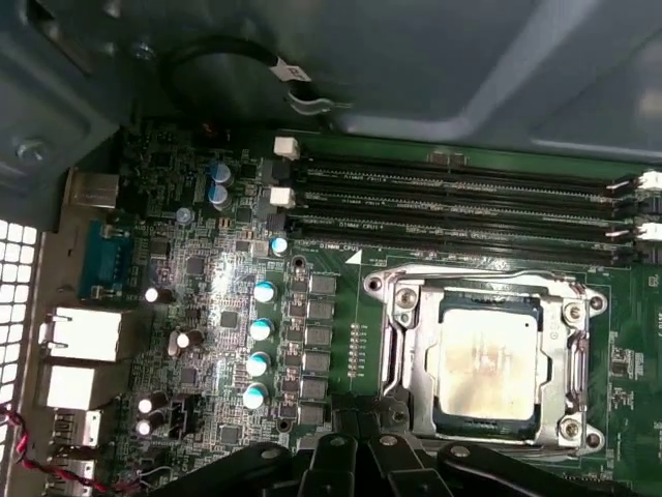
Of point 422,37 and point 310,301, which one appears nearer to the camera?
point 422,37

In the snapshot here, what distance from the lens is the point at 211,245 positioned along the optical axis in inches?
6.85

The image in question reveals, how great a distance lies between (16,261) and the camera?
127 millimetres

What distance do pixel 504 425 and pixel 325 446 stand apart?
9.7 centimetres

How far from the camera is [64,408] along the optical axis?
5.89 inches

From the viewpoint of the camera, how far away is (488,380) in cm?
16.3

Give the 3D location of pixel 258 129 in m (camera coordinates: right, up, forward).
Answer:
(-0.032, 0.055, 0.180)

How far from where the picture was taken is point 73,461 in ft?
0.493

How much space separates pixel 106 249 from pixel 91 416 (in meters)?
0.064

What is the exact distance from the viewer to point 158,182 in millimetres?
176

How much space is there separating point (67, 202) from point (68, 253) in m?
0.019

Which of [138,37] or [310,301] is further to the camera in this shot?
[310,301]

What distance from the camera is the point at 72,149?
12.0 centimetres

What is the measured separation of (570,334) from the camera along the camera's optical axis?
16.8 cm

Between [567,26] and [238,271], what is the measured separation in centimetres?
13.8

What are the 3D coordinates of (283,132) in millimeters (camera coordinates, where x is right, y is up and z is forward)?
(-21, 54, 180)

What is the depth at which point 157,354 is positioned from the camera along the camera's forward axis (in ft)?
0.554

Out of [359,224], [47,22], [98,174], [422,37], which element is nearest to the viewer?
[47,22]

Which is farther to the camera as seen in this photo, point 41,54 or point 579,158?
point 579,158

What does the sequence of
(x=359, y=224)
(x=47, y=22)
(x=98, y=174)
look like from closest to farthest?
(x=47, y=22), (x=98, y=174), (x=359, y=224)

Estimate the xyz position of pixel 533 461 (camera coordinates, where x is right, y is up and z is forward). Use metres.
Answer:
(0.083, -0.085, 0.165)

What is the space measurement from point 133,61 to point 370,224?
10.4 cm

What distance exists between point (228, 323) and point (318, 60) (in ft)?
0.350
